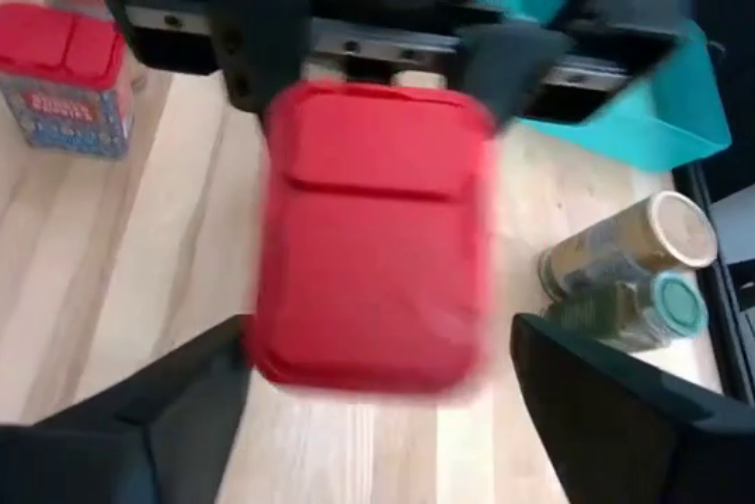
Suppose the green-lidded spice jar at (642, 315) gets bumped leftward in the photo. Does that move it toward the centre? yes
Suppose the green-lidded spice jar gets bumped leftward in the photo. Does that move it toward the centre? yes
